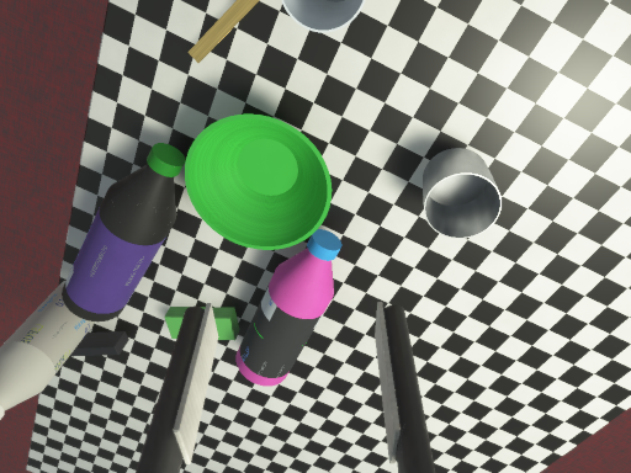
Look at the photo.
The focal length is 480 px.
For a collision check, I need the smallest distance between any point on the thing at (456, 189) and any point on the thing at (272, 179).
76 mm
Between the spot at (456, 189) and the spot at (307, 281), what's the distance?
160 mm
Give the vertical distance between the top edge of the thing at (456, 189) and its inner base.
52 mm
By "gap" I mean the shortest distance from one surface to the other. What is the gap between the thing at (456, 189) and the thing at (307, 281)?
85 mm
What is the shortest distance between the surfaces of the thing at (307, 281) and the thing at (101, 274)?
107 mm
